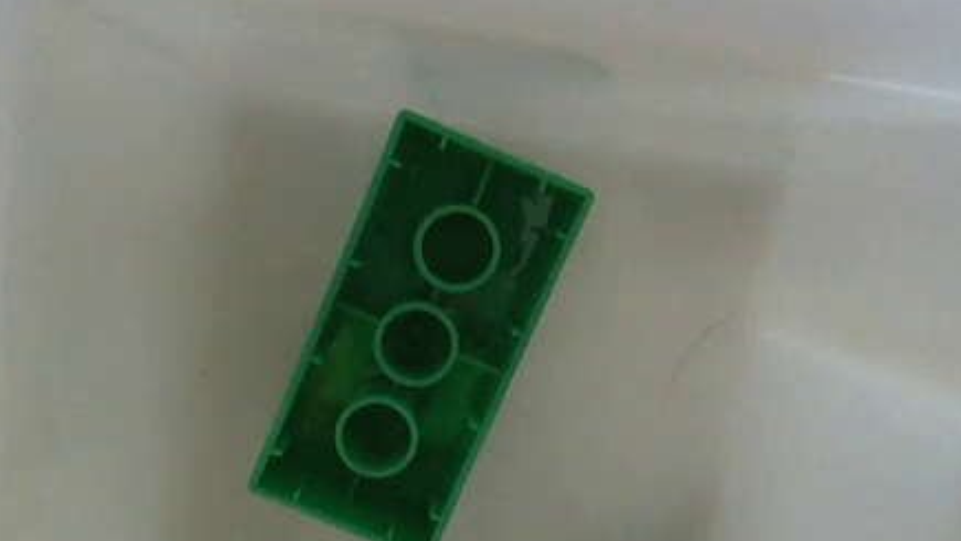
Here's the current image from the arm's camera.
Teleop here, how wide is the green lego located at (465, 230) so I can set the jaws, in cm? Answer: Maybe 3.1 cm.
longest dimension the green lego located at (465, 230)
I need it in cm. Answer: 6.3 cm or so.
